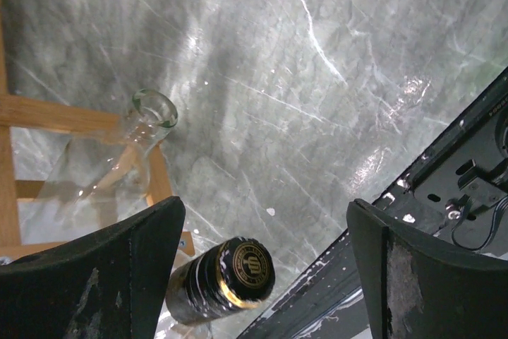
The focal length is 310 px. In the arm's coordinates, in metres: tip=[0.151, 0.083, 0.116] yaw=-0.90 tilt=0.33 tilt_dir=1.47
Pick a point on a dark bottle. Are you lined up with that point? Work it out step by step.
Dark bottle: pixel (220, 285)
Where the gripper would land: (265, 206)
Offset right in the picture ≈ -0.004 m
Offset up in the picture ≈ 0.001 m
Picture right, in the arm's axes = (cos(yaw), sin(yaw)) = (cos(-0.90), sin(-0.90)) = (0.622, -0.783)
Picture up, in the arm's axes = (-sin(yaw), cos(yaw)) = (0.783, 0.622)
Move = offset right * picture right + offset up * picture up = -0.004 * (0.622, -0.783) + 0.001 * (0.783, 0.622) = (-0.002, 0.004) m
Target = tip + move = (0.151, 0.083) + (-0.002, 0.004) = (0.149, 0.087) m
Distance to move = sqrt((-0.002)^2 + 0.004^2) = 0.004 m
Lined up (within 0.02 m)? 0.004 < 0.02, so yes
